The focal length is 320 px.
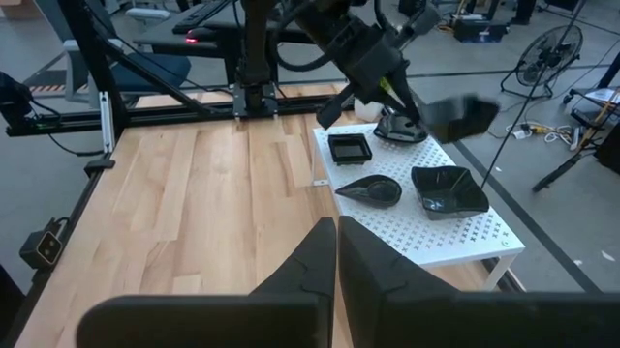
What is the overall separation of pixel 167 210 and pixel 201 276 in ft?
0.59

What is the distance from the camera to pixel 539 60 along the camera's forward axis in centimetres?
284.1

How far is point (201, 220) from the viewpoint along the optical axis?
0.60 metres

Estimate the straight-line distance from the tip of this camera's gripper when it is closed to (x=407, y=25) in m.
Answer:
0.32

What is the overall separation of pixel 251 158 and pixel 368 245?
0.69 metres

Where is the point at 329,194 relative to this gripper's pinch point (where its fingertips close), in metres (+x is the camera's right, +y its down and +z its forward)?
(0.036, 0.022, 0.552)

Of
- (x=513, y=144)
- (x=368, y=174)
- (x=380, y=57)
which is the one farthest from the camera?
(x=513, y=144)

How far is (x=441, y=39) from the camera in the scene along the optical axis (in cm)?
409.2

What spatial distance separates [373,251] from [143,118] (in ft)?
3.01

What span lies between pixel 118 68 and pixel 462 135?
0.86m

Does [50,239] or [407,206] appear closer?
[407,206]

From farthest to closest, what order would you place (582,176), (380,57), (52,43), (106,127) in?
(52,43) > (582,176) > (106,127) > (380,57)

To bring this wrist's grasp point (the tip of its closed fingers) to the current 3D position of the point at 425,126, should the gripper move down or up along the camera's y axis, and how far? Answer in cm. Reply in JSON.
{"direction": "up", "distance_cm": 8.1}

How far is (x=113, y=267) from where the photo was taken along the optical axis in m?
0.52

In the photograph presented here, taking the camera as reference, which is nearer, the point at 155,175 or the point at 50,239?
the point at 50,239

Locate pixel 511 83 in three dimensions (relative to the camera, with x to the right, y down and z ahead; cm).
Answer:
(202.7, -92.0, 309.5)

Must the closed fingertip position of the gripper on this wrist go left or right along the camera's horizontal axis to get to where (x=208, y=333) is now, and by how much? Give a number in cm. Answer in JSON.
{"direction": "left", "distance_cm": 2.2}

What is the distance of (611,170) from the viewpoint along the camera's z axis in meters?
2.12

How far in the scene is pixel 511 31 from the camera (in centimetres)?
438.2

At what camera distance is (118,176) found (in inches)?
27.39

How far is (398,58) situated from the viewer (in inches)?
13.38

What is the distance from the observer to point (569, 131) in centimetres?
246.0

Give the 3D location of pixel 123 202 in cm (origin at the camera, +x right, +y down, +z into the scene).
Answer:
(-37.6, 5.5, 63.6)

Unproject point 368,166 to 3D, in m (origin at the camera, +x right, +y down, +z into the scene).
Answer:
(0.100, -0.015, 0.514)

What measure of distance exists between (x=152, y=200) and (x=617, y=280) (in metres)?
2.06

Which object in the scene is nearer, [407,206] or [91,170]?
[407,206]

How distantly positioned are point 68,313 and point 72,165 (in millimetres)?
403
